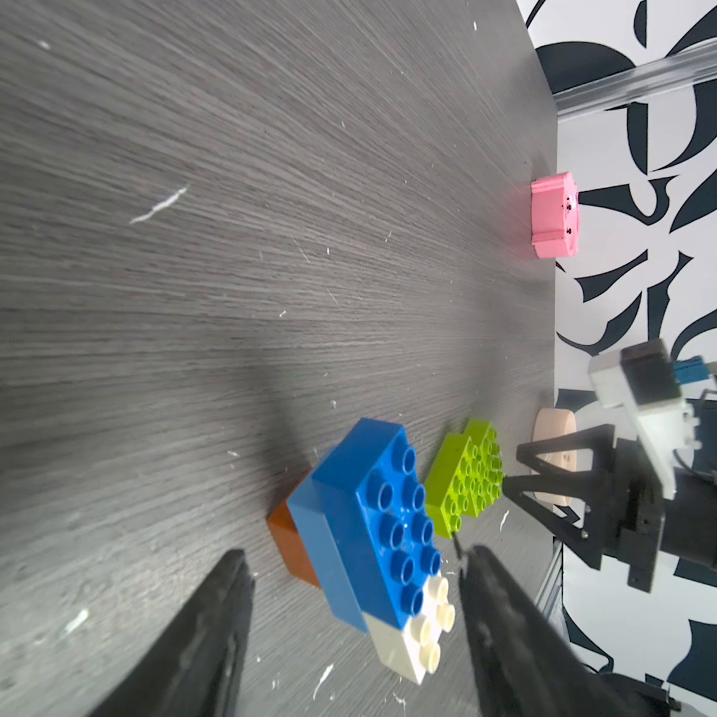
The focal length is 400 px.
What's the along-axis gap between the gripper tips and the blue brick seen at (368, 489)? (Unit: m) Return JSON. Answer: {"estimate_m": 0.031}
